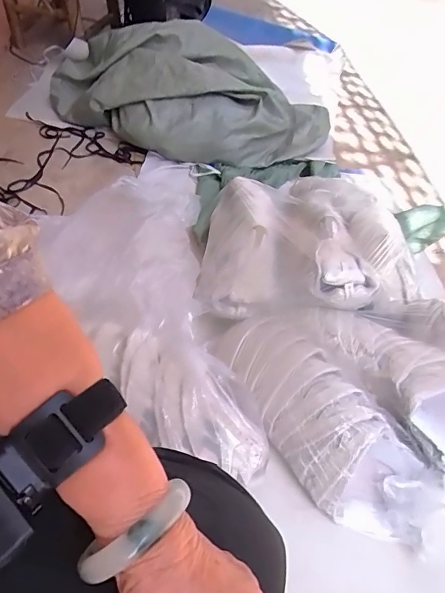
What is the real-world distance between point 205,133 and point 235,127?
83 mm

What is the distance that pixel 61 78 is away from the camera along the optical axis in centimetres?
128.2

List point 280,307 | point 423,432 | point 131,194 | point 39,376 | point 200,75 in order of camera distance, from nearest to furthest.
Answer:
point 39,376 → point 423,432 → point 280,307 → point 131,194 → point 200,75

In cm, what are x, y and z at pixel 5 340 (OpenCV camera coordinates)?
(-10.4, 2.1, 20.4)

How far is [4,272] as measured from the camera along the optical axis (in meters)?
0.210

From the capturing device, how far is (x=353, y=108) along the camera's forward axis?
5.666ft

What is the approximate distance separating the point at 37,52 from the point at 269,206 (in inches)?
51.36

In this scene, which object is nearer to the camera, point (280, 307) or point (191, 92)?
point (280, 307)

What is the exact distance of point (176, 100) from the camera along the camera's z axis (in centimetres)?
111.5

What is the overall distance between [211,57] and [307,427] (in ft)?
3.604

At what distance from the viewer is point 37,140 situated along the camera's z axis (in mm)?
1255

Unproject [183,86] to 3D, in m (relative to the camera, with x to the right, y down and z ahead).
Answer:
(-0.102, -0.555, 1.123)

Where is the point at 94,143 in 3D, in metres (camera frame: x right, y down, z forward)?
(-0.373, -0.446, 1.240)

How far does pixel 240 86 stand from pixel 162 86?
226 mm

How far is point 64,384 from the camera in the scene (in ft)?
0.706

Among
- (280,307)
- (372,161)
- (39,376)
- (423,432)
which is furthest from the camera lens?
(372,161)

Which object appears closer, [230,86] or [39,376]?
[39,376]

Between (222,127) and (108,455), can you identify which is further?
(222,127)

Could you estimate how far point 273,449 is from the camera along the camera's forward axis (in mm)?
721

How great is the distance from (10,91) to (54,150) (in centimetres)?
36.2

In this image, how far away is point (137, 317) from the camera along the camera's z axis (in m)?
0.664

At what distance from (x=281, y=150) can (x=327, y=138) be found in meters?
0.304

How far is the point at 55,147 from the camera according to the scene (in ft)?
3.982
